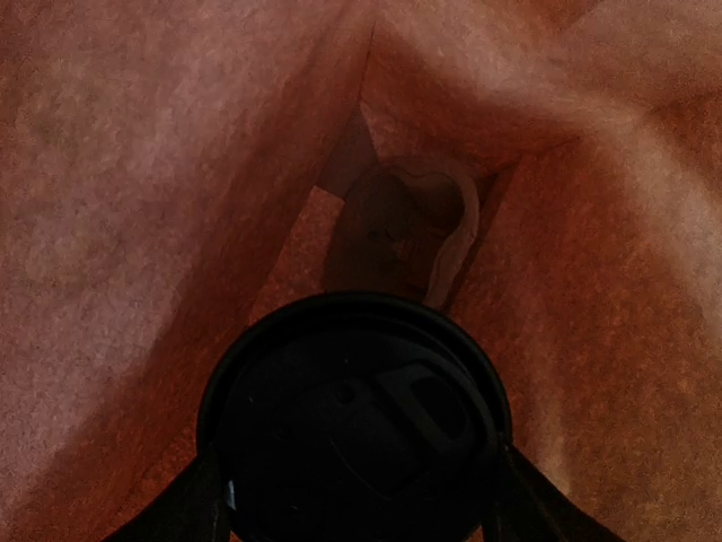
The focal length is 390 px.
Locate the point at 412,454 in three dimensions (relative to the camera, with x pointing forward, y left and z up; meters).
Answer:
(0.083, -0.014, -0.043)

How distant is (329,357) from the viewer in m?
0.089

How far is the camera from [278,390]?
0.287ft

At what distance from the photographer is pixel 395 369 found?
0.087 meters

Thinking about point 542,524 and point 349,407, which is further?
point 349,407

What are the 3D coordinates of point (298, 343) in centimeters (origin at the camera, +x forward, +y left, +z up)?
(9.0, 1.2, -1.8)

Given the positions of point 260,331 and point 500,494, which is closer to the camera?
point 500,494

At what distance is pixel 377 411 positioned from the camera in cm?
8.6

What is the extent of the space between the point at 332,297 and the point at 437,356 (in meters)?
0.030

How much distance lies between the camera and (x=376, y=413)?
86 mm

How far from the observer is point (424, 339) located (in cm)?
9.2

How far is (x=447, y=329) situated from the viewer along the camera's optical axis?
9.5 centimetres

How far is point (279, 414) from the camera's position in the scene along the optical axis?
0.086 m

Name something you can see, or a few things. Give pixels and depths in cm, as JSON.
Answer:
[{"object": "black lidded cup", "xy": [354, 424], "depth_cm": 8.6}]

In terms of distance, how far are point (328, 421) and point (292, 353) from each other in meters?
0.018

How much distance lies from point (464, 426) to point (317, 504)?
0.129 ft
